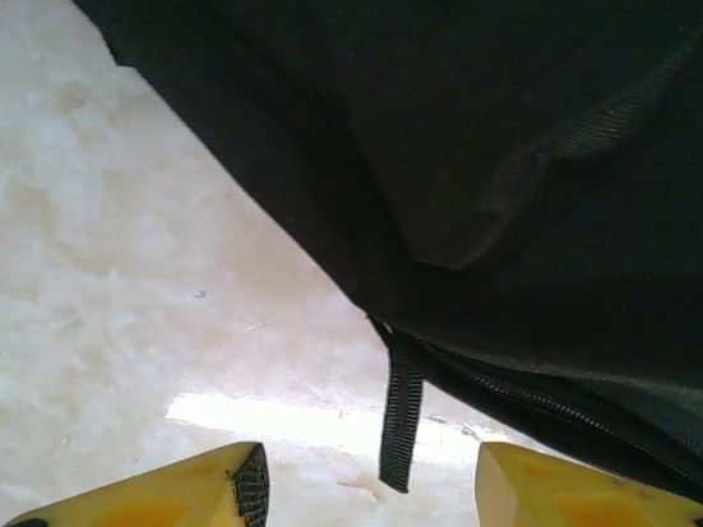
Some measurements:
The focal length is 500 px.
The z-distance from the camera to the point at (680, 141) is 130mm.
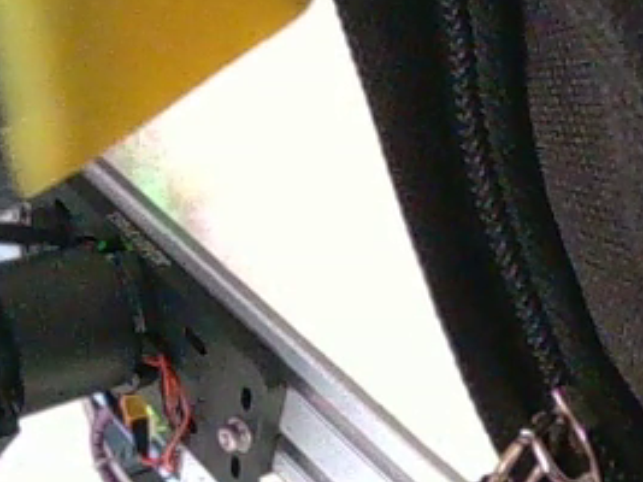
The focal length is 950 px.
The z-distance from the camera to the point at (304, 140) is 307mm.
